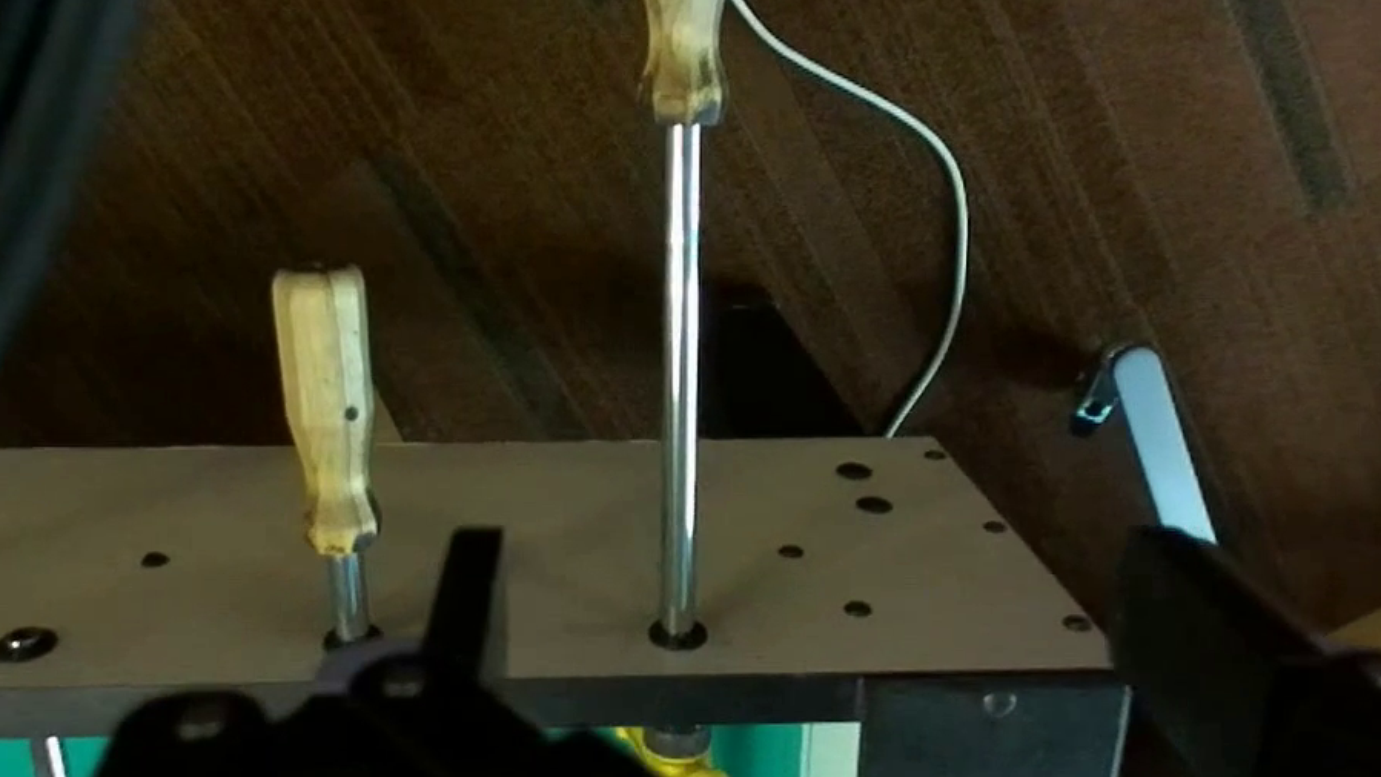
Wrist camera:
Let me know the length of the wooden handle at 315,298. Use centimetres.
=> 12.4 centimetres
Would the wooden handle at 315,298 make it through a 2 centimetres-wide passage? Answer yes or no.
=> No
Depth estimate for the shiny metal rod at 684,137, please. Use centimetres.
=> 43.6 centimetres
